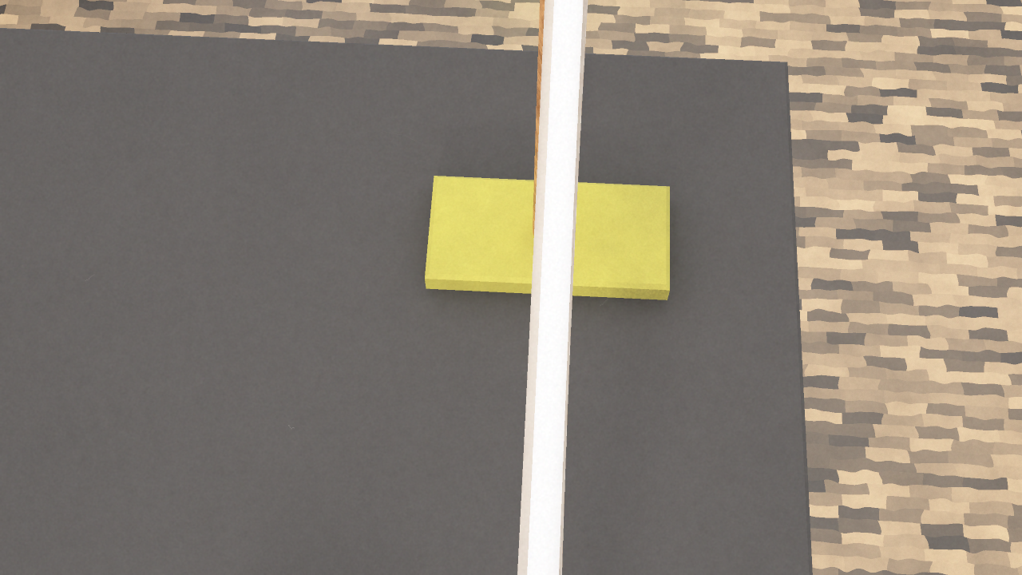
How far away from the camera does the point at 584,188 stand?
60.8cm

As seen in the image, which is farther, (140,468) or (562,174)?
(140,468)

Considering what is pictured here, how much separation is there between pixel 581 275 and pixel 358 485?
14.0cm

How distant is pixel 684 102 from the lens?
25.48 inches

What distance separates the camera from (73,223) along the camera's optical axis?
618mm

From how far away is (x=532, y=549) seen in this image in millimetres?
256

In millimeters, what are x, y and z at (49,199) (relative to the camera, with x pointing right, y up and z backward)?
(-227, 44, -623)

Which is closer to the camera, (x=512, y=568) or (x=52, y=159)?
(x=512, y=568)

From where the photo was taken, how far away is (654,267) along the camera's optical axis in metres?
0.590

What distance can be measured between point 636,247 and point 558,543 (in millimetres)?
349

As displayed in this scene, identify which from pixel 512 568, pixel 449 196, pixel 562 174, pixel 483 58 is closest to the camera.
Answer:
pixel 562 174

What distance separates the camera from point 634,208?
604 millimetres

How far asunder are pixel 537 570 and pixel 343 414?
1.092 ft

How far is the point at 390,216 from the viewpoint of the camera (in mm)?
619

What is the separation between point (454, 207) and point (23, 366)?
0.213 metres

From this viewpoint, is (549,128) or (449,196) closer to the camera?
(549,128)

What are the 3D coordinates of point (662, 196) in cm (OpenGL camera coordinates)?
(7.3, 4.3, -60.7)

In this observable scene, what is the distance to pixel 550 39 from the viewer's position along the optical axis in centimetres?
32.8

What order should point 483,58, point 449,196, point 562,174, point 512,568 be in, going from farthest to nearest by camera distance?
point 483,58
point 449,196
point 512,568
point 562,174

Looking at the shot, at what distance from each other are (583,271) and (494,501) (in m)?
0.114

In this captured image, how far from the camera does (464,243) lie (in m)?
0.596

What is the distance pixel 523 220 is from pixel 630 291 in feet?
0.201

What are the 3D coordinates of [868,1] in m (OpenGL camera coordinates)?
(0.458, 0.367, -1.621)
